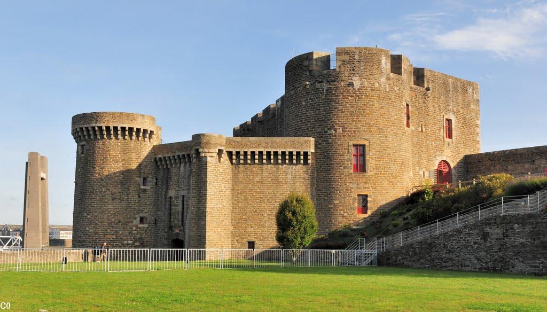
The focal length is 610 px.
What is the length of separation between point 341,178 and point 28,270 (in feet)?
62.8

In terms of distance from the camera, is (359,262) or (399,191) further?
(399,191)

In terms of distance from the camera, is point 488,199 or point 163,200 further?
point 163,200

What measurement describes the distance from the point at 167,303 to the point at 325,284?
629cm

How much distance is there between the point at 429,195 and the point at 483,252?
35.0 ft

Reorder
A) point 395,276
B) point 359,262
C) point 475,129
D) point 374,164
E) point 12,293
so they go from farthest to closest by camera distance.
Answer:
point 475,129 > point 374,164 > point 359,262 > point 395,276 > point 12,293

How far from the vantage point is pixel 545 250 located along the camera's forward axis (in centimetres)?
2525

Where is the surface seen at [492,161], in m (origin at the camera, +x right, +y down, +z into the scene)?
(15.48, 0.40, 42.94)

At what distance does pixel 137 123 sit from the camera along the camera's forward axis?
133 feet

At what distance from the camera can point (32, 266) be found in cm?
2792

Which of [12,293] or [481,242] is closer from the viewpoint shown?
[12,293]

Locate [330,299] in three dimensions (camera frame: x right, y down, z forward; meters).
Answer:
(1.50, 3.80, 16.03)

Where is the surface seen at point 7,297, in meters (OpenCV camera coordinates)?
(-7.10, 3.77, 16.17)

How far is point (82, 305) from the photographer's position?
15.2m

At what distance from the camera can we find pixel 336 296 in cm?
1672

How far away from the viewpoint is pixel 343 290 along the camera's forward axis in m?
17.9

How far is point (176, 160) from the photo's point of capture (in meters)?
40.0

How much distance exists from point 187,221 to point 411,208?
1402cm

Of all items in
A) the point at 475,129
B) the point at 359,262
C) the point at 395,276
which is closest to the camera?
the point at 395,276

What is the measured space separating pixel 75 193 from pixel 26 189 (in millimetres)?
4176

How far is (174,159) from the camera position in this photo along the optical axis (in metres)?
40.2

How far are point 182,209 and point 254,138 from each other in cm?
652

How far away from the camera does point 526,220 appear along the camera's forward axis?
2617cm
